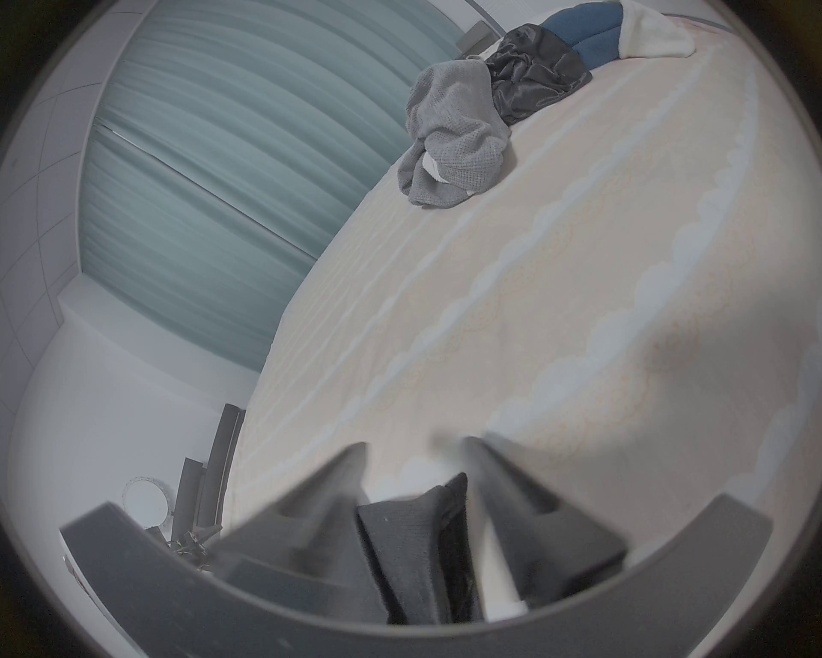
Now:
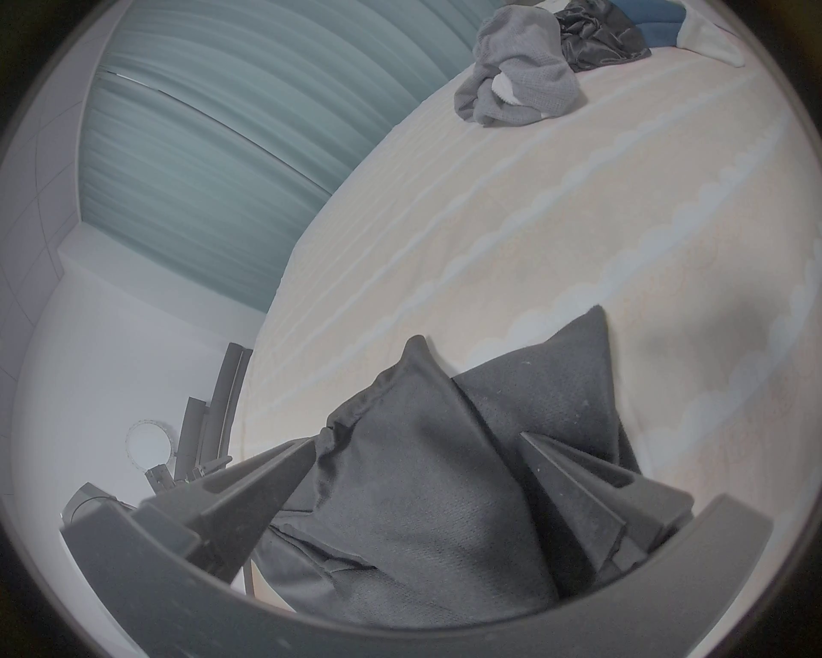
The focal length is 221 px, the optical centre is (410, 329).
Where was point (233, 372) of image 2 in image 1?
[229, 434]
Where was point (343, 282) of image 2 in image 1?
[307, 373]
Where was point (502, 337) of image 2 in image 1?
[397, 476]
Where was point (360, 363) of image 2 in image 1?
[309, 466]
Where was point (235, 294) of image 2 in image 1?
[230, 356]
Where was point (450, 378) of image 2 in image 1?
[356, 508]
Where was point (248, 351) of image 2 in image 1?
[243, 414]
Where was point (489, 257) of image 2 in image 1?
[398, 383]
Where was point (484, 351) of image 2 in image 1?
[384, 486]
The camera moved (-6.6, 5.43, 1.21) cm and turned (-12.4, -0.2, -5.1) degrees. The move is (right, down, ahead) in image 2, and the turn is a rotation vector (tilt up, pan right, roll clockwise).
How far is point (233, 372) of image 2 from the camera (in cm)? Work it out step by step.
Match in image 1: (229, 434)
Lens distortion: too large to triangulate
Estimated depth: about 167.5 cm
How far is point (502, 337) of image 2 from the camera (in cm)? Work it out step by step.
Match in image 1: (397, 476)
Lens distortion: too large to triangulate
Estimated depth: about 12.0 cm
